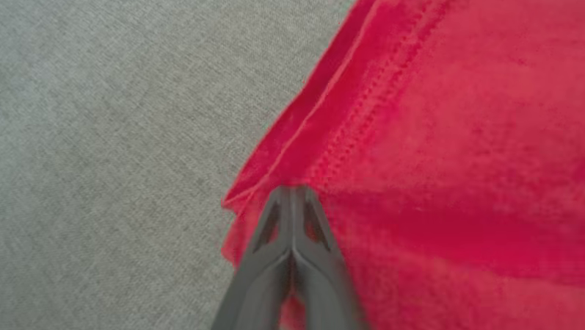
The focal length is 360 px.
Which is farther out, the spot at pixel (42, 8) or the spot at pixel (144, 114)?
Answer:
The spot at pixel (42, 8) lies farther out.
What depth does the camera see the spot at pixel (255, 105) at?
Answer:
I'd estimate 5.6 inches.
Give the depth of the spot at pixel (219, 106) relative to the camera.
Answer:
Roughly 5.7 inches.
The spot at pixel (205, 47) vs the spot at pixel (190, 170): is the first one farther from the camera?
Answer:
yes
